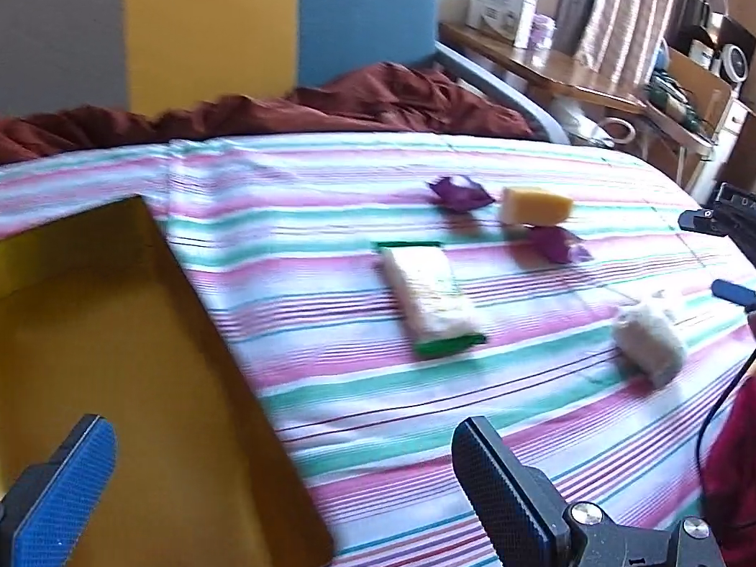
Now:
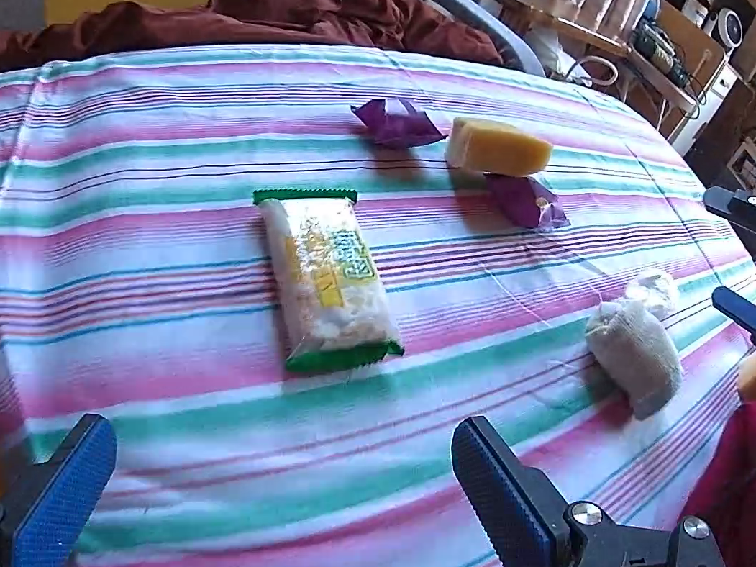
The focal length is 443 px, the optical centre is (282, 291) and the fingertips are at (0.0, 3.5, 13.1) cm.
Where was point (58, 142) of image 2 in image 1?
[208, 205]
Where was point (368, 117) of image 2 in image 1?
[441, 190]
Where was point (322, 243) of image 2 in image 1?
[426, 275]
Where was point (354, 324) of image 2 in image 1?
[457, 322]
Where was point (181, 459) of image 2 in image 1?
[353, 411]
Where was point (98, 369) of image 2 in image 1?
[282, 357]
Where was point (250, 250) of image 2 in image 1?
[376, 282]
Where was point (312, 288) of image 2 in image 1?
[425, 302]
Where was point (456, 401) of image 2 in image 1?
[525, 376]
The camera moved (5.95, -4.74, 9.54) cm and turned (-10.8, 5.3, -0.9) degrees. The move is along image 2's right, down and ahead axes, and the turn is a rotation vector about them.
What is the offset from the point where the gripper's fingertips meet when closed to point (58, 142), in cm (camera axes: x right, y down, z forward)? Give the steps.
Match in image 1: (208, 205)
Lens distortion: too large to triangulate
Depth by eye: about 27.9 cm
Right of the camera: about -16.3 cm
Down from the camera: about -10.9 cm
From the fingertips = (right, down, depth) - fingertips = (-16.3, -10.9, 27.9) - (0.0, 3.5, 13.1) = (-16.3, -14.4, 14.8) cm
Is that point where the fingertips would close? no
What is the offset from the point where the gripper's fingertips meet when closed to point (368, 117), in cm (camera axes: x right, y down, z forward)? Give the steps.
Match in image 1: (441, 190)
Lens distortion: too large to triangulate
Depth by eye: about 31.2 cm
Right of the camera: about 6.5 cm
Down from the camera: about -13.2 cm
From the fingertips = (right, down, depth) - fingertips = (6.5, -13.2, 31.2) - (0.0, 3.5, 13.1) = (6.5, -16.7, 18.1) cm
Is that point where the fingertips would close? no
